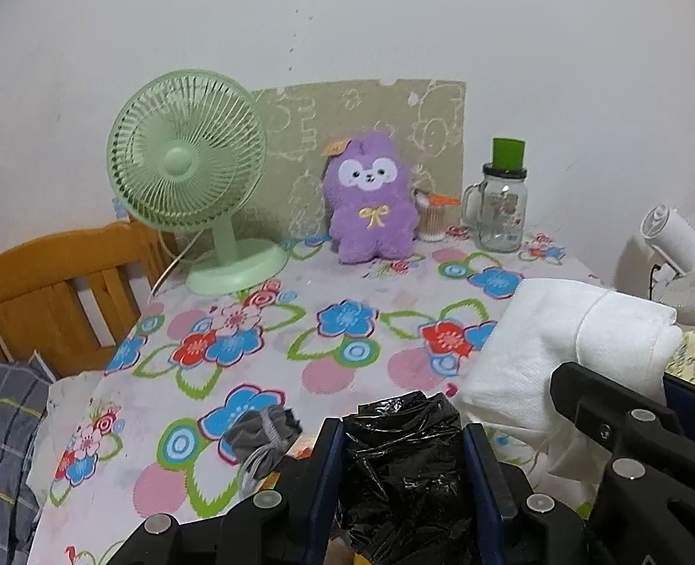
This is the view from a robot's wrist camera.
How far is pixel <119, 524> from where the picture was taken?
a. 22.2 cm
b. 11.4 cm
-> a. 22.2 cm
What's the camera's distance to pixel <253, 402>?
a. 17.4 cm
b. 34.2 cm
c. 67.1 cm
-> b. 34.2 cm
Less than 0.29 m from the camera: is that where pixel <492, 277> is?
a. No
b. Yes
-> a. No
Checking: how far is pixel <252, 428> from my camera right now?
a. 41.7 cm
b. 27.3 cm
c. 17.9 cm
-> b. 27.3 cm
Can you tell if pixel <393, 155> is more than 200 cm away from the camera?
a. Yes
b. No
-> b. No
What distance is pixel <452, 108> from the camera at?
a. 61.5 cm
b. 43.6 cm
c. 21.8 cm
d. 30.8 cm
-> a. 61.5 cm
